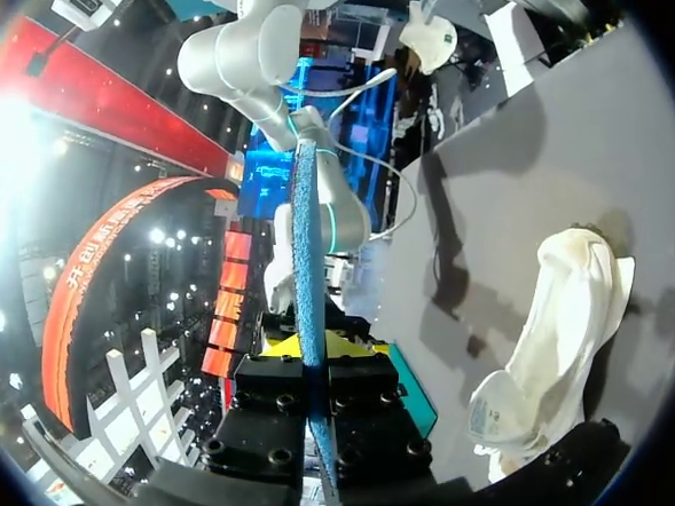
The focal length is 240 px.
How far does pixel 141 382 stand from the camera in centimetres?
317.8

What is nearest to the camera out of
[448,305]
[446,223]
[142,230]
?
[448,305]

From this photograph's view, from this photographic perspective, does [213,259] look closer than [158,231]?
No

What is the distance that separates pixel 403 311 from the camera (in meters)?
0.716

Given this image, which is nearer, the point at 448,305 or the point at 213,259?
the point at 448,305

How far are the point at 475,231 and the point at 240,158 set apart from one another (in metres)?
7.699

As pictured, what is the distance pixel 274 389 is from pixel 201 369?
314.61 inches

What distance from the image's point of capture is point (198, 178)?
16.875 ft

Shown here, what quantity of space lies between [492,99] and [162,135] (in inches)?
208.00

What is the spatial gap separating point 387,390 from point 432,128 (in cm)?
273.6

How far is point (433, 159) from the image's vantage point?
0.620 meters

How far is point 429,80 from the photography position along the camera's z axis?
7.371ft

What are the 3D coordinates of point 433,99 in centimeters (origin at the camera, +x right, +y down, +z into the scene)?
(110.9, -171.8, 217.8)

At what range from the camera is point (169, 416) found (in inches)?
151.41

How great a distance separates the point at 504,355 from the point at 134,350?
20.204ft

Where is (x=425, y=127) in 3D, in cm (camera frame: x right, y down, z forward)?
(103.4, -143.2, 240.2)

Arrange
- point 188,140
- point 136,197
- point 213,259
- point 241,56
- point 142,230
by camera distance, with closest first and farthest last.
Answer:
1. point 241,56
2. point 136,197
3. point 142,230
4. point 188,140
5. point 213,259

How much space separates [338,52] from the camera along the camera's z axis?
366.4cm

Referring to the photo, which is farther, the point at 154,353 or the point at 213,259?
the point at 213,259

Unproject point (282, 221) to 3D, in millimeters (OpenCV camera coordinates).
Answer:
(-96, -55, 415)

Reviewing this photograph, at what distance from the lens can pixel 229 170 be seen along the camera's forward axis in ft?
20.848

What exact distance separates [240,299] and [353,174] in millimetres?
5432

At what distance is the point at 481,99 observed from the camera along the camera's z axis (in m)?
1.327
